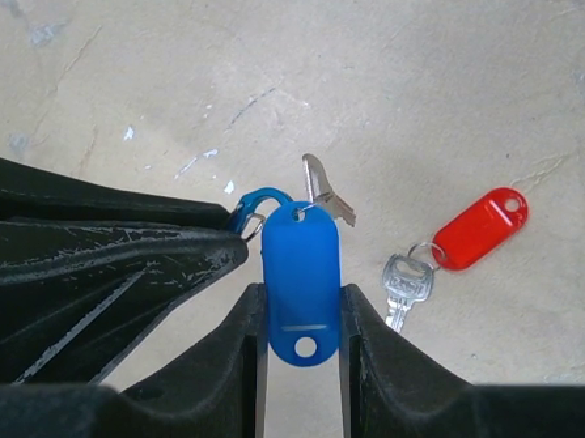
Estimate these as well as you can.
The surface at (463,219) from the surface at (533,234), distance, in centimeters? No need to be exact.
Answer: 3 centimetres
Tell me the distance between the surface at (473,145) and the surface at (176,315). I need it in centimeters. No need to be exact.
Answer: 19 centimetres
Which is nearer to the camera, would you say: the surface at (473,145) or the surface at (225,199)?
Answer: The surface at (473,145)
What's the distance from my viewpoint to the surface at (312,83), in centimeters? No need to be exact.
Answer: 26 centimetres
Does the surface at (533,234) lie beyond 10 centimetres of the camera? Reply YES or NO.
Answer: YES
